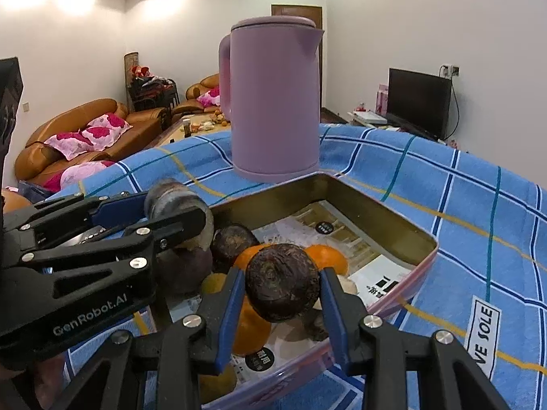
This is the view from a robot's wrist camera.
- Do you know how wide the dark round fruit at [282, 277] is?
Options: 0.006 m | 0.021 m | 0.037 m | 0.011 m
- 0.037 m
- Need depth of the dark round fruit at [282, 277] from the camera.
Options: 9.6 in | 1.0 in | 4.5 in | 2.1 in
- 4.5 in
